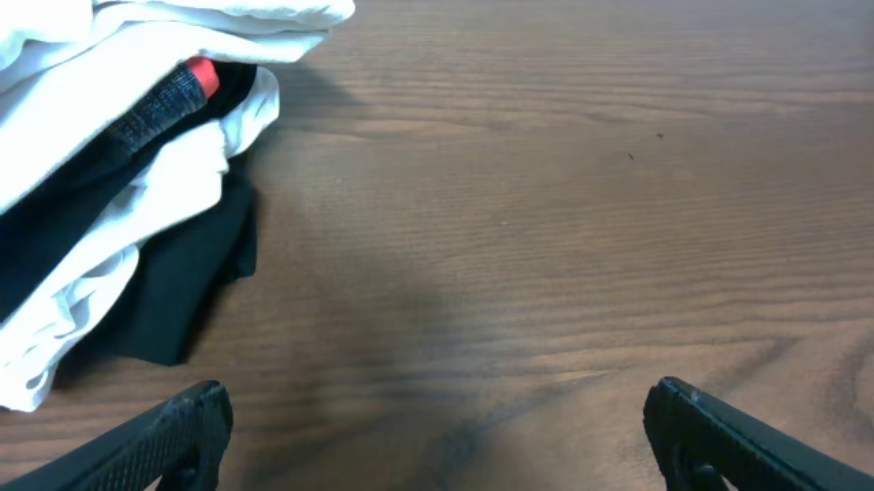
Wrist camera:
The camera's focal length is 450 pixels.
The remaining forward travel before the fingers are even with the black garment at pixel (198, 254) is 10.3 centimeters.
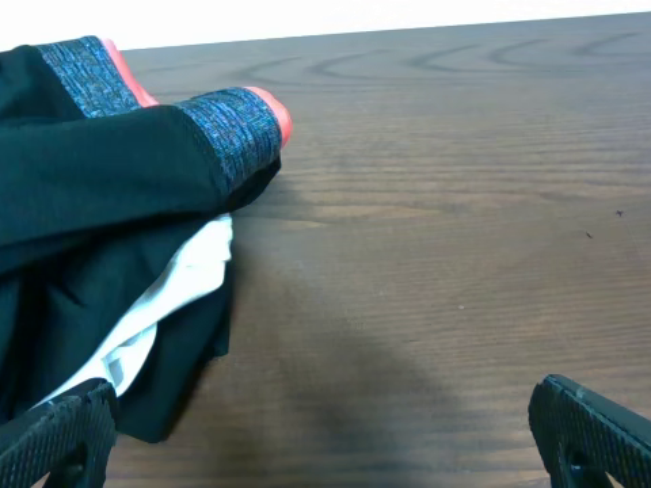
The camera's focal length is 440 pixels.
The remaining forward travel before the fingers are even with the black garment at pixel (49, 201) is 6.8 centimeters.
